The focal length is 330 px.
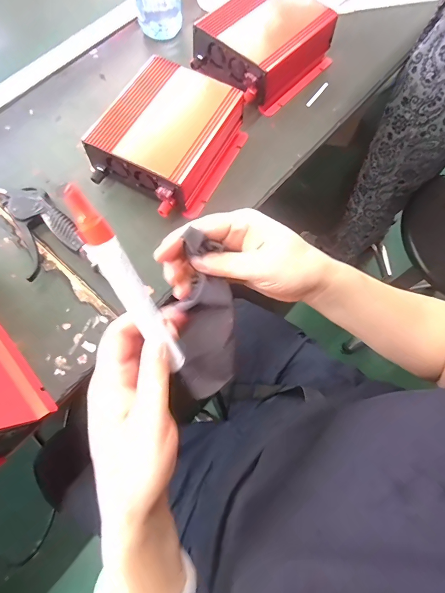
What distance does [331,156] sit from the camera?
142.5cm

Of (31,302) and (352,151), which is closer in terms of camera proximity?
(31,302)

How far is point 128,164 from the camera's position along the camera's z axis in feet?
1.33

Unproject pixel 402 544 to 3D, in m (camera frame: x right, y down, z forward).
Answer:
(0.095, 0.131, 0.176)

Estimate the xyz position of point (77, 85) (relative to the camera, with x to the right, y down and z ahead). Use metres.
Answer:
(-0.225, -0.326, 0.516)

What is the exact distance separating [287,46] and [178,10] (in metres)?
0.18

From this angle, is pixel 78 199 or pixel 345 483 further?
pixel 345 483

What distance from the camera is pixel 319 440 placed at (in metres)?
0.27

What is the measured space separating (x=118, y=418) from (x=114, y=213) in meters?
0.32

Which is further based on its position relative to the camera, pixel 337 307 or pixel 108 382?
pixel 337 307

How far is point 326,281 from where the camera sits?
10.80 inches

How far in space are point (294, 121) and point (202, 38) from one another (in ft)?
0.57

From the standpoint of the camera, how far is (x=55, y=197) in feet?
1.49

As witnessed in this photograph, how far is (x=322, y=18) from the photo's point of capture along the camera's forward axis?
50.0 centimetres

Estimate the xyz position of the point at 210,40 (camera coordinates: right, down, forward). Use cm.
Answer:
(-1.7, -36.2, 47.2)

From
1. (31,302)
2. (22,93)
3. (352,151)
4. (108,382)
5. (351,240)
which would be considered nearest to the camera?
(108,382)

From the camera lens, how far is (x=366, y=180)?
0.76 metres

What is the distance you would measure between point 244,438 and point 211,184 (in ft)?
1.11

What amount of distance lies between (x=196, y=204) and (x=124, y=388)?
0.30 m

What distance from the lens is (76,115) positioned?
0.50 m

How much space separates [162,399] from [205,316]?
0.08 meters

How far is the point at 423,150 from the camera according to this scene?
0.62 meters

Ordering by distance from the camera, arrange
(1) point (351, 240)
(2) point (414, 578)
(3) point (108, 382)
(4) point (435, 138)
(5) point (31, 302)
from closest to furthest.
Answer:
(2) point (414, 578) < (3) point (108, 382) < (5) point (31, 302) < (4) point (435, 138) < (1) point (351, 240)
